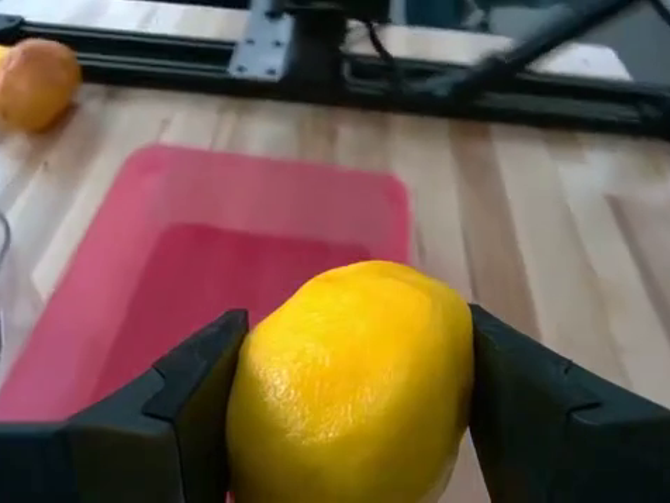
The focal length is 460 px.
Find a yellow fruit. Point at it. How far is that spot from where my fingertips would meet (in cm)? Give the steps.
Where the fingertips would meet: pixel (347, 333), depth: about 11.0 cm
Yellow fruit: pixel (351, 390), depth: about 7.1 cm
Forward = object depth - fingertip depth = 7.1 - 11.0 = -3.9 cm
Right of the fingertips: about -0.3 cm
Down from the fingertips: about 0.2 cm
Distance = sqrt(forward^2 + right^2 + down^2) = sqrt((-3.9)^2 + (-0.3)^2 + 0.2^2) = 3.9 cm
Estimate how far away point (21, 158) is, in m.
0.395
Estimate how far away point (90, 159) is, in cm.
39.9
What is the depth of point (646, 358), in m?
0.302
